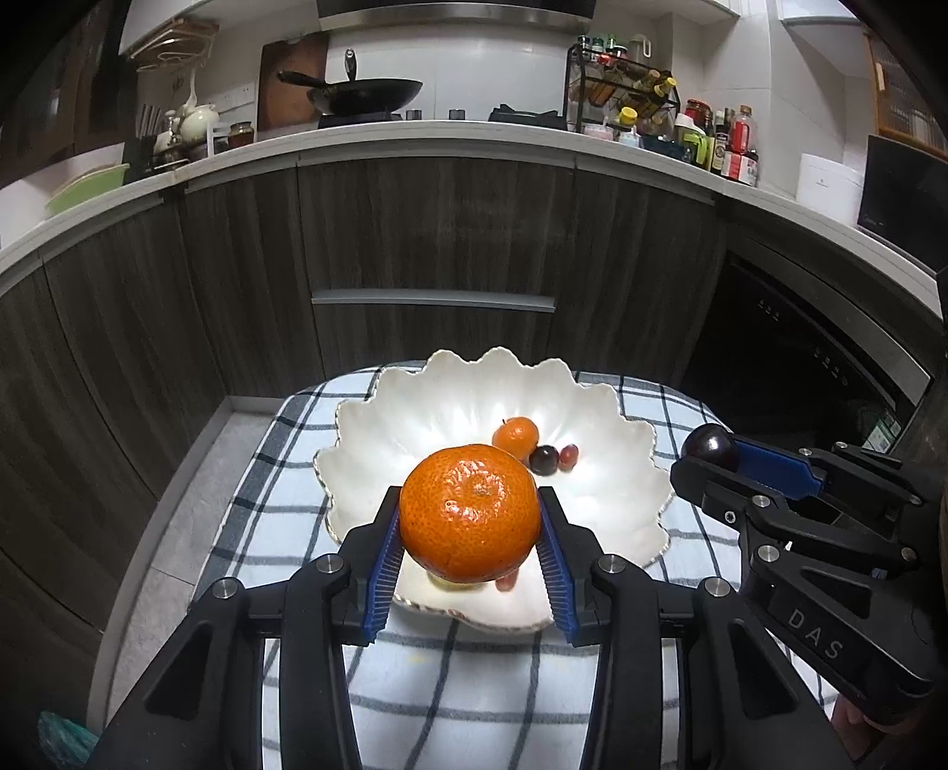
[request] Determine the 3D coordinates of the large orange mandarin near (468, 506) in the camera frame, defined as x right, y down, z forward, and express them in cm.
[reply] (0.0, 2.8, 9.6)
